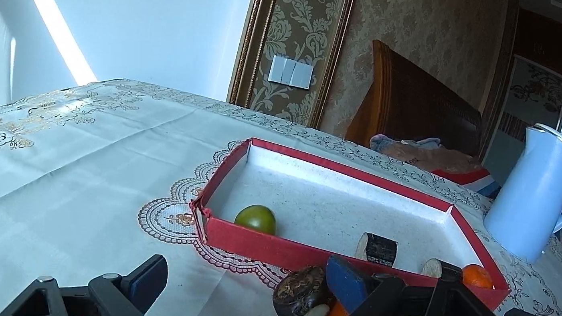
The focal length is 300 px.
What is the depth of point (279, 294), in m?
0.183
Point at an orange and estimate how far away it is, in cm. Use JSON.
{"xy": [476, 276], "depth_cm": 22.6}
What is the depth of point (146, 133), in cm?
41.1
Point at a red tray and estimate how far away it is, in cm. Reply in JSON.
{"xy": [259, 241], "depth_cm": 21.7}
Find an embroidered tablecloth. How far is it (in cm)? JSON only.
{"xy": [50, 169], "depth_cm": 26.8}
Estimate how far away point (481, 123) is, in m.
2.077
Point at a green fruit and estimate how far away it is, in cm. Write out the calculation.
Position in the image: (255, 219)
Edges: (239, 212), (276, 223)
Span in pixels = sqrt((276 - 239)**2 + (223 - 212)**2) = 39 px
Actual span ~ 3.1 cm
Depth = focal length * actual span / span in pixels = 300 * 3.1 / 39 = 23.8 cm
